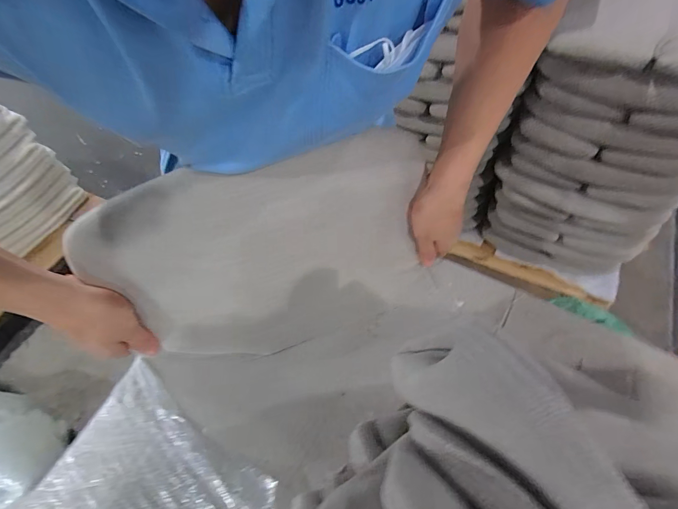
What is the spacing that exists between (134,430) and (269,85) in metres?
0.43

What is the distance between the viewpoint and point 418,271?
18.64 inches

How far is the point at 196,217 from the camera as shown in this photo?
381 millimetres

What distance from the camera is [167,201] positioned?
37.0 centimetres

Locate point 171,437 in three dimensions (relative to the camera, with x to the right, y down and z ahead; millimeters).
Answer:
(-201, 219, 396)

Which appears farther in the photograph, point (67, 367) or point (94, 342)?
point (67, 367)

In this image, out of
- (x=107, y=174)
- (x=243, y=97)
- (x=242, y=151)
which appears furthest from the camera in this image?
(x=107, y=174)

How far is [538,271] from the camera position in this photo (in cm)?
118.2

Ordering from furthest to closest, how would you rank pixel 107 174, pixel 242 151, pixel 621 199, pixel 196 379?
pixel 107 174 → pixel 621 199 → pixel 196 379 → pixel 242 151

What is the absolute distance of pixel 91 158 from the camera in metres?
1.79

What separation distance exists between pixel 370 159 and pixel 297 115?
0.15 meters

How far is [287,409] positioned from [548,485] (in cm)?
31.9

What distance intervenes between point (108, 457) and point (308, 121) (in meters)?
0.45

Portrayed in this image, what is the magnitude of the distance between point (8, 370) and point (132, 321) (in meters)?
1.34

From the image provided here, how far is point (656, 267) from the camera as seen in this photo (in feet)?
4.22

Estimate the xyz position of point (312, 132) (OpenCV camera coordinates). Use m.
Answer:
(-0.023, -0.105, 0.284)

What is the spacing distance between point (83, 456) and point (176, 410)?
0.408 feet

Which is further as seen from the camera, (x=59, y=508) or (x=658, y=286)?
(x=658, y=286)

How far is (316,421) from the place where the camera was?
0.40 meters

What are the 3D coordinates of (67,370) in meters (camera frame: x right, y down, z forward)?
(-1.014, 0.433, 1.233)

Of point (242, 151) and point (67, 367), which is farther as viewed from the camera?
point (67, 367)

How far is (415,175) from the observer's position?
41.5cm

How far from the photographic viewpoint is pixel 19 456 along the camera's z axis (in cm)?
82.4
